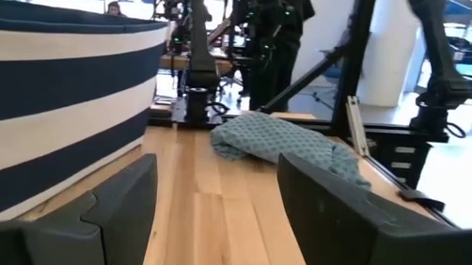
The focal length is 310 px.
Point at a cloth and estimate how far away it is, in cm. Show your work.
Location: (257, 134)
Edge pixels: (214, 129), (357, 159)
Size in pixels = sqrt((357 - 214)**2 + (159 - 129)**2) = 146 px
Real size ~ 28.5 cm
Depth = focal length * real size / size in pixels = 310 * 28.5 / 146 = 60.5 cm
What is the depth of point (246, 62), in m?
2.166
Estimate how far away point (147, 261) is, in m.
0.349
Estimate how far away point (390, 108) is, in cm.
399.8
